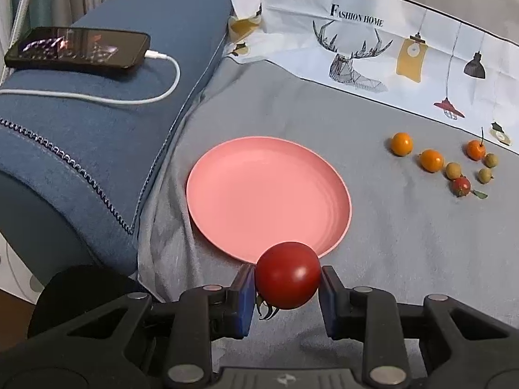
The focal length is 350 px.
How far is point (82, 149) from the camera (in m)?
0.253
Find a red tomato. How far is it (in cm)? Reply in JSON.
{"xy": [288, 274], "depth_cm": 13.9}
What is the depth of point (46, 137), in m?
0.231
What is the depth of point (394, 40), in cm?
71.4
